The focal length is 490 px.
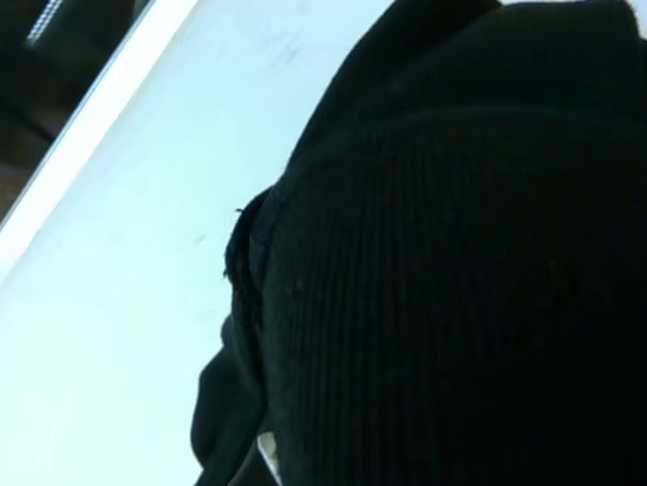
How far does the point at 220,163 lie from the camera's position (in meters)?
0.245

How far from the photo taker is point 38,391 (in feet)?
0.929

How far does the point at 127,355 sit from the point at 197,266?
0.068 meters

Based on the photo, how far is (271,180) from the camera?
248 millimetres

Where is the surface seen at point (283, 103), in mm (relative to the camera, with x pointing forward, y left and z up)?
(237, 19, 68)

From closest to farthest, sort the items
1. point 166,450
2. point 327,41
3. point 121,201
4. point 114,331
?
point 327,41, point 121,201, point 114,331, point 166,450

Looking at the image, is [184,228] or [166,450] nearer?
[184,228]

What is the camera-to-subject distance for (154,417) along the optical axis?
0.289 meters

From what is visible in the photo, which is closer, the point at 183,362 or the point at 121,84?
the point at 121,84

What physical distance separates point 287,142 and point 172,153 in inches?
2.25

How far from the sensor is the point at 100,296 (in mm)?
266

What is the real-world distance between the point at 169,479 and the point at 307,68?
0.834 ft

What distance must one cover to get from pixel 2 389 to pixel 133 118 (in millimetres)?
175

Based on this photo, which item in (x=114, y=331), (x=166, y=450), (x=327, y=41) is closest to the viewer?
(x=327, y=41)

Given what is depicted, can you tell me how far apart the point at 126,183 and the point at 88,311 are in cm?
7.6

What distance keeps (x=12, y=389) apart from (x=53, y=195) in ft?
0.391

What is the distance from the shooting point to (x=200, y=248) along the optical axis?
258 mm

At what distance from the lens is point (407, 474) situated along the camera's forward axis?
5.1 centimetres

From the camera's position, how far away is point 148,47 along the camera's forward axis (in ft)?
0.754

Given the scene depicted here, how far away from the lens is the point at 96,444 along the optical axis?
294 mm

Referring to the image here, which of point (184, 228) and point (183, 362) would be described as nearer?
point (184, 228)

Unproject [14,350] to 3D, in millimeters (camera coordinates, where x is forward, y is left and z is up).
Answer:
(276, 171, -60)

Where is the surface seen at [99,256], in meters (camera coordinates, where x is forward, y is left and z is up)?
(0.259, 0.117, -0.007)
